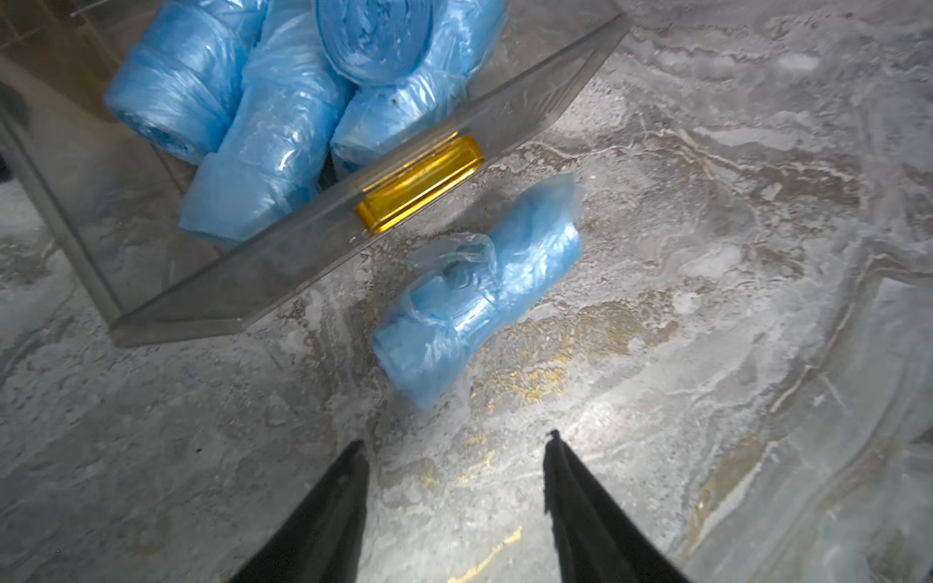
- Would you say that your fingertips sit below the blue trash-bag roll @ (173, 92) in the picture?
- Yes.
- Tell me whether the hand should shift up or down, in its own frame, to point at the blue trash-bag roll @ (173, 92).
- It's up.
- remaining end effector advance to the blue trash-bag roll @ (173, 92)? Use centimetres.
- 6.7 centimetres in the pointing direction.
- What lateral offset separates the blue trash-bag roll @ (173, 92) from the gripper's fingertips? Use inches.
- Looks like 4.0 inches to the left.
